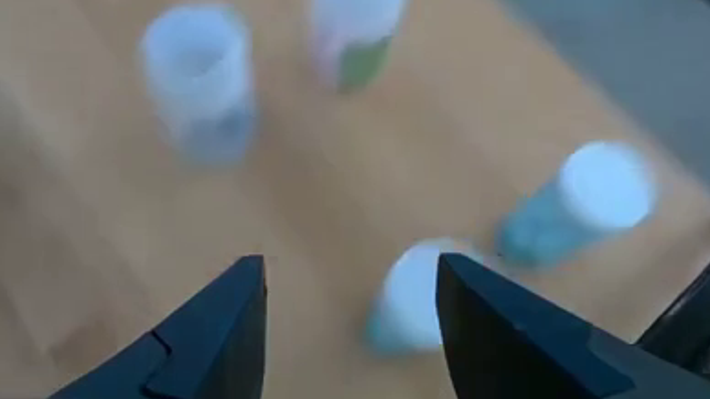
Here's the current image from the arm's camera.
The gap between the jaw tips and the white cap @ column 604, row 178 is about 98 millimeters.
